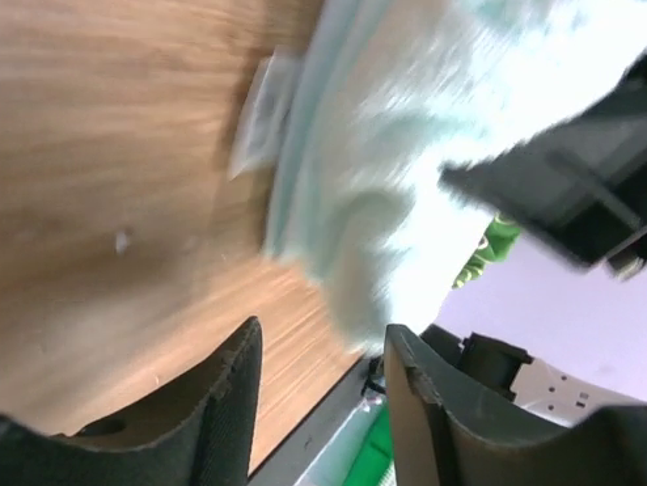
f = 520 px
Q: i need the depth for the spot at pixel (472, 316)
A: Approx. 88.5 centimetres
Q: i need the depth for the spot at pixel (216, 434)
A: Approx. 8.3 centimetres
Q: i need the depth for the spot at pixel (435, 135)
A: Approx. 13.1 centimetres
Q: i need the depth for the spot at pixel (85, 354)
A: Approx. 11.9 centimetres
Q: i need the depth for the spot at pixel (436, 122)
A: Approx. 12.9 centimetres
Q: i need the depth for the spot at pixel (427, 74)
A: Approx. 12.2 centimetres
